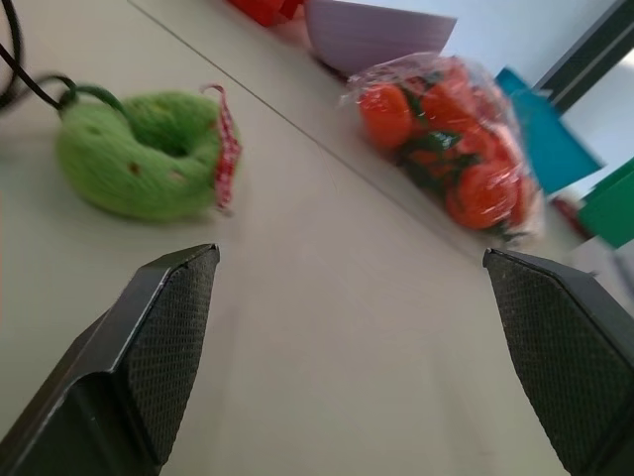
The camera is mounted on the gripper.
**Question:** Work out how far the green ball near column 149, row 155 is from the camera's viewpoint. Use a full sentence.
**Answer:** From where the picture was taken, the green ball near column 149, row 155 is about 13.6cm away.

**Question:** Give me the depth of the surface at column 221, row 59. Use a full sentence.
**Answer:** The surface at column 221, row 59 appears at a camera distance of 27.5cm.

**Question:** Which is further into the scene, the surface at column 158, row 194 or the surface at column 224, row 129? Use a full sentence.
**Answer:** When the surface at column 158, row 194 and the surface at column 224, row 129 are compared by camera distance, the farther is the surface at column 224, row 129.

**Question:** The surface at column 87, row 329 is how far from the camera? Use a full sentence.
**Answer:** The range from the camera to the surface at column 87, row 329 is 6.3cm.

**Question:** What's the straight distance from the green ball near column 149, row 155 over to the surface at column 158, row 194? Use a full sentence.
**Answer:** From the green ball near column 149, row 155 to the surface at column 158, row 194 it is 1.4cm.

**Question:** Which one is less deep in the scene, the surface at column 213, row 252 or the surface at column 180, row 262? Use a full sentence.
**Answer:** Of the surface at column 213, row 252 and the surface at column 180, row 262, the one in front from the camera's view is the surface at column 180, row 262.

**Question:** Give me the range from the camera to the surface at column 504, row 290. Use a full sentence.
**Answer:** The surface at column 504, row 290 is at a depth of 9.1cm.

**Question:** Distance between the surface at column 180, row 262 and the surface at column 221, row 59 please
Use a full sentence.
**Answer:** A straight line from the surface at column 180, row 262 to the surface at column 221, row 59 would be 23.7cm long.

